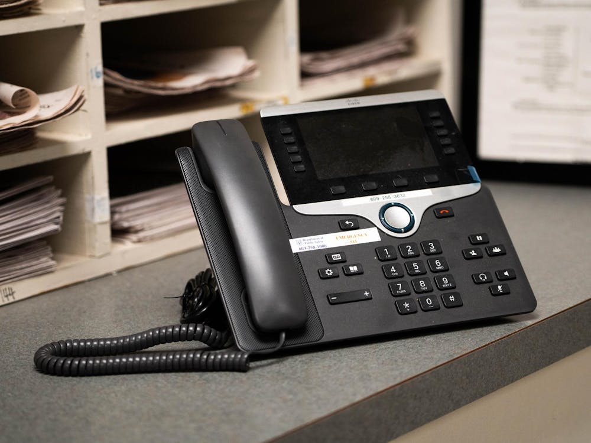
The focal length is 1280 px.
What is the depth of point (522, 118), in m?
1.618
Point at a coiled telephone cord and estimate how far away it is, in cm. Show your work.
Pixel: (143, 362)
Endpoints: (33, 358), (283, 342)
Size in pixels = √((283 - 33)² + (358 - 342)²) = 251 px
True size ≈ 20.5 cm
Distance from the camera = focal length · true size / size in pixels = 1280 · 20.5 / 251 = 104.5 cm
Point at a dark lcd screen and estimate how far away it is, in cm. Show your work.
Pixel: (365, 140)
Endpoints: (304, 140), (430, 144)
Size in pixels = √((430 - 304)² + (144 - 140)²) = 126 px
True size ≈ 11.4 cm
Distance from the camera = focal length · true size / size in pixels = 1280 · 11.4 / 126 = 115.8 cm
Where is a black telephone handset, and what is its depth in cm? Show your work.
Pixel: (251, 224)
Endpoints: (216, 121), (288, 329)
Size in pixels = √((288 - 216)² + (329 - 121)²) = 220 px
True size ≈ 18.0 cm
Distance from the camera = focal length · true size / size in pixels = 1280 · 18.0 / 220 = 104.7 cm
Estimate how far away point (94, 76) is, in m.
1.260
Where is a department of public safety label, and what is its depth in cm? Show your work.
Pixel: (334, 239)
Endpoints: (292, 245), (378, 233)
Size in pixels = √((378 - 292)² + (245 - 233)²) = 87 px
True size ≈ 7.4 cm
Distance from the camera = focal length · true size / size in pixels = 1280 · 7.4 / 87 = 108.9 cm
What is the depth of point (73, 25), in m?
1.238
